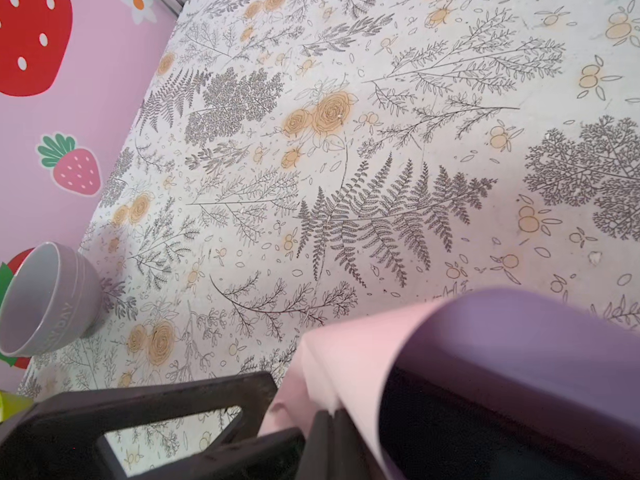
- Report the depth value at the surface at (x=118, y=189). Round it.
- approx. 50 cm
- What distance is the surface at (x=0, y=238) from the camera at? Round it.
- approx. 49 cm
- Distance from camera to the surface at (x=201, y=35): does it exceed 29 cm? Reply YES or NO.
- YES
